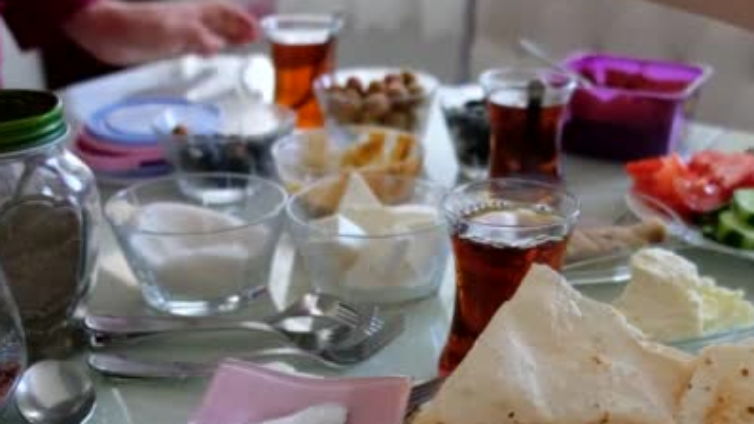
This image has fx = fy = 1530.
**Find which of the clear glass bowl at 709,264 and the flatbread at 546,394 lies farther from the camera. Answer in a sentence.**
Comparing how far the clear glass bowl at 709,264 and the flatbread at 546,394 are from the camera, the farther is the clear glass bowl.

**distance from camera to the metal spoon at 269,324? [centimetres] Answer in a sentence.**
In this image, the depth of the metal spoon at 269,324 is roughly 74 cm.

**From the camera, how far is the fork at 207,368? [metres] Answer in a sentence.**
Looking through the camera, the fork at 207,368 is about 0.71 m away.

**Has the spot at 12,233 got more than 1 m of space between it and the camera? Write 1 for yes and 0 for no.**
0

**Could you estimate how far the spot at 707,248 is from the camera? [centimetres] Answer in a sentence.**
Looking through the camera, the spot at 707,248 is about 83 cm away.

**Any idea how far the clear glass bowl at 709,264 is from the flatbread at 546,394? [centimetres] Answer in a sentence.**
The distance from the clear glass bowl at 709,264 to the flatbread at 546,394 is 23 cm.

